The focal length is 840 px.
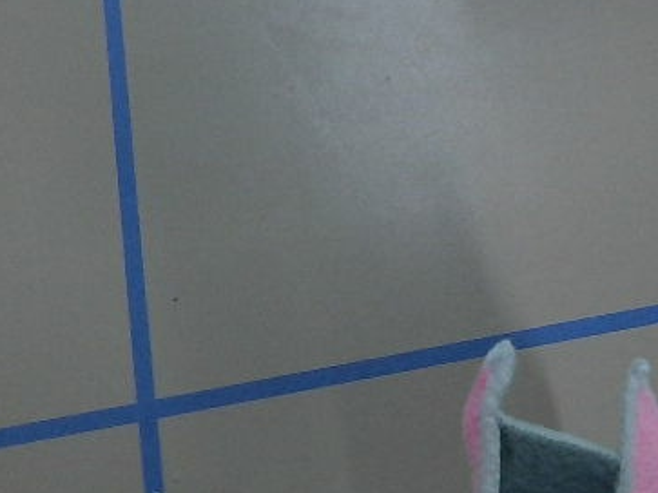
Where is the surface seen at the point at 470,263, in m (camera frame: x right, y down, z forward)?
(0.078, 0.009, 0.455)

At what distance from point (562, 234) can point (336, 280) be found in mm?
128

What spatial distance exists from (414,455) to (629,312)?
0.139 metres

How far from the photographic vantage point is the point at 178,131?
0.495 metres

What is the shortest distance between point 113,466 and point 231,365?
0.078 metres

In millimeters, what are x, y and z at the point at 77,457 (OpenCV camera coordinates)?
(-130, 110, 454)

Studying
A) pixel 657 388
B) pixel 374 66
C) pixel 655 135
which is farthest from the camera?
pixel 374 66

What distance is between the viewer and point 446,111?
48.0 cm

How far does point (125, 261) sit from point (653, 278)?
29.0 centimetres

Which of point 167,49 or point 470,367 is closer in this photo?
point 470,367

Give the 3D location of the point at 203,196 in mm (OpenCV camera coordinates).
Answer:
(-69, -28, 483)

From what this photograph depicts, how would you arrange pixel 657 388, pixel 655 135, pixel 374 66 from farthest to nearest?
pixel 374 66
pixel 655 135
pixel 657 388

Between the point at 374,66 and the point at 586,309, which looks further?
the point at 374,66

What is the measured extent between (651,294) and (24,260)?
0.345 metres

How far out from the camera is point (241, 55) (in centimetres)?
50.3

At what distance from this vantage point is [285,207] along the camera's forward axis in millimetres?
476

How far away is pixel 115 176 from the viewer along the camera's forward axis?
492mm

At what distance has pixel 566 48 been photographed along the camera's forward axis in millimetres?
481

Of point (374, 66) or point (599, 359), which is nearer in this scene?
point (599, 359)

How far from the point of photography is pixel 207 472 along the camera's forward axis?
444mm

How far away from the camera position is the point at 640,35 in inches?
18.82

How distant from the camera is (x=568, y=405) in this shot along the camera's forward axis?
430 mm

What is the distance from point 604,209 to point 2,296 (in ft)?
1.097
